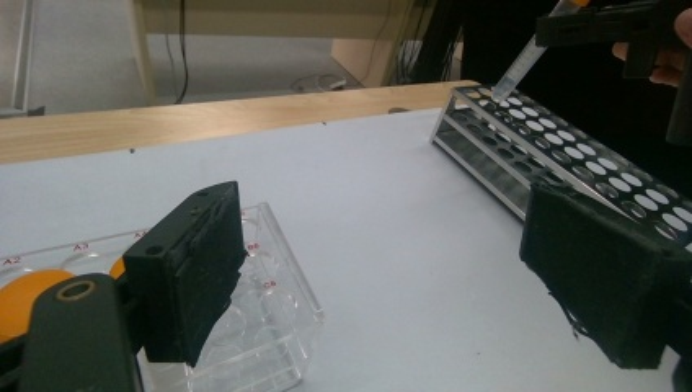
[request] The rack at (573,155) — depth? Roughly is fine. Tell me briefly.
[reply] The rack at (573,155) lies at roughly 13 in from the camera.
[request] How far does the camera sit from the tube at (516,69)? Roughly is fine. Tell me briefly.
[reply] The distance between the lens and the tube at (516,69) is 13 in.
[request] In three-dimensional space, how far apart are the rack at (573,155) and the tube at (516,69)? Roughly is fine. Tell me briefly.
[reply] As the crow flies, the rack at (573,155) to the tube at (516,69) is 4 in.
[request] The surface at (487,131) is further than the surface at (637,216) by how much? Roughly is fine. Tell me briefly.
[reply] Measured from the camera, the surface at (487,131) sits behind the surface at (637,216) by 4 in.
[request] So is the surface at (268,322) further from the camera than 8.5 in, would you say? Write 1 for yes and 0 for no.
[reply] 0
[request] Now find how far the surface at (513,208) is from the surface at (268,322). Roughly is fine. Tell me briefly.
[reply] Measured point to point, the surface at (268,322) and the surface at (513,208) are 11 in apart.
